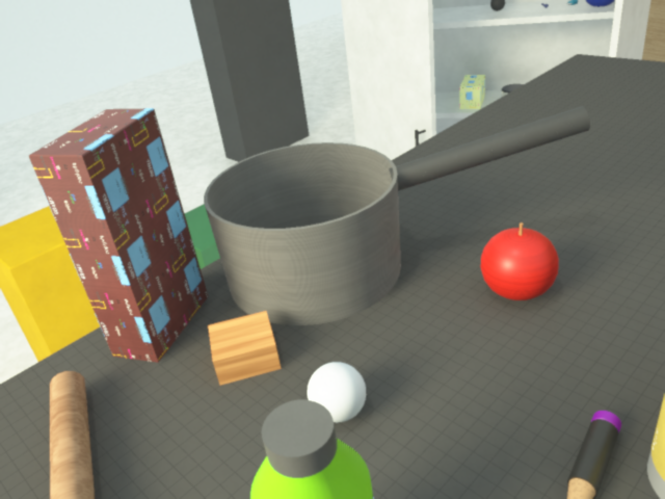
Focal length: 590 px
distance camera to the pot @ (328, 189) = 61 cm
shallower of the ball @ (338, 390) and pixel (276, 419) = pixel (276, 419)
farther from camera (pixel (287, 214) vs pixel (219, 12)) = pixel (219, 12)
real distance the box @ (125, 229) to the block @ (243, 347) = 12 cm
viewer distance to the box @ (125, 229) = 43 cm
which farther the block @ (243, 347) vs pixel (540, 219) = pixel (540, 219)
